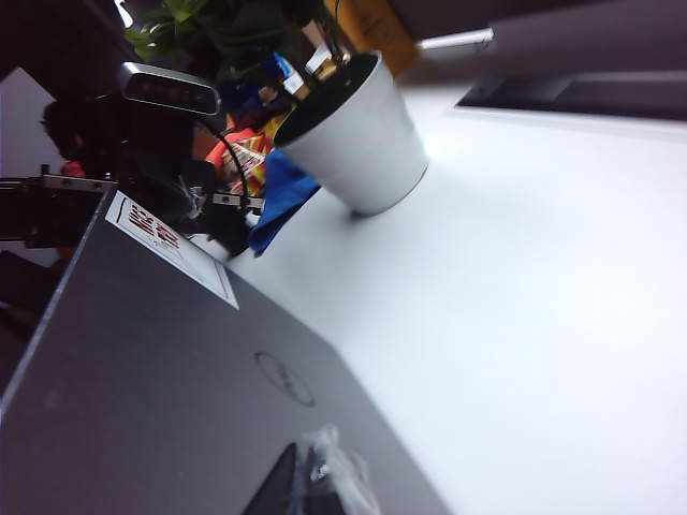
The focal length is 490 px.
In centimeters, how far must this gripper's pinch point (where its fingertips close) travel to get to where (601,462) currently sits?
21.4

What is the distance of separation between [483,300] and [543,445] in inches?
5.00

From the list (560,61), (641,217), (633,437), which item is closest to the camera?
(633,437)

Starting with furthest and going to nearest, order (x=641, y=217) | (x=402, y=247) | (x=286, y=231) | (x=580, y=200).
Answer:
(x=286, y=231) > (x=402, y=247) > (x=580, y=200) > (x=641, y=217)

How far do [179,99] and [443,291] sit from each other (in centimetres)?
26.6

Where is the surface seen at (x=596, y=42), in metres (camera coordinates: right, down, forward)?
(0.259, -0.225, 0.516)

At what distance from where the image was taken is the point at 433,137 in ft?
2.106

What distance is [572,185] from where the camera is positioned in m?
0.407

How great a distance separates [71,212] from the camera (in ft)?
1.414

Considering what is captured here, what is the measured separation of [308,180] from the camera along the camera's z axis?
81.9 cm

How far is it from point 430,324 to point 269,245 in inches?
15.97

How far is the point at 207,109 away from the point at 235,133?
66.4cm

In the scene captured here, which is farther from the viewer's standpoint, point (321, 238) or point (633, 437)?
point (321, 238)

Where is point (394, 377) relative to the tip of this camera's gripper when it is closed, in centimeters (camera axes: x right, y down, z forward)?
(4.4, 5.7, 28.5)

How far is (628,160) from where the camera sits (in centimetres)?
38.6

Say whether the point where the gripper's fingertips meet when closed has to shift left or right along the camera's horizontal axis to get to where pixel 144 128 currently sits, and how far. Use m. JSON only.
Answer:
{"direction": "left", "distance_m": 0.161}

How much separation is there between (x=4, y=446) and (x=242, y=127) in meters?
1.018

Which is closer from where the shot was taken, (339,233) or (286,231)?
(339,233)

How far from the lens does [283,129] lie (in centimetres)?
60.2

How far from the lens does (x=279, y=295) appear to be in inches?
23.94

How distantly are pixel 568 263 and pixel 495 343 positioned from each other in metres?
0.079

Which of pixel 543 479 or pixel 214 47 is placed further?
pixel 214 47

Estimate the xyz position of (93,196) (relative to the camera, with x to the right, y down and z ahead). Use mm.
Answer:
(-203, -47, 389)

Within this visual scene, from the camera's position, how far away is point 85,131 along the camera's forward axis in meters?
0.445

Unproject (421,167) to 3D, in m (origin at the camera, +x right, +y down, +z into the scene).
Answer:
(0.084, -0.104, 0.573)

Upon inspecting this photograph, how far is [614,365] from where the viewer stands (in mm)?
278

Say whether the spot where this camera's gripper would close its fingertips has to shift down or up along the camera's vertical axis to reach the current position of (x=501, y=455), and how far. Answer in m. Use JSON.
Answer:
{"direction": "down", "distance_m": 0.078}
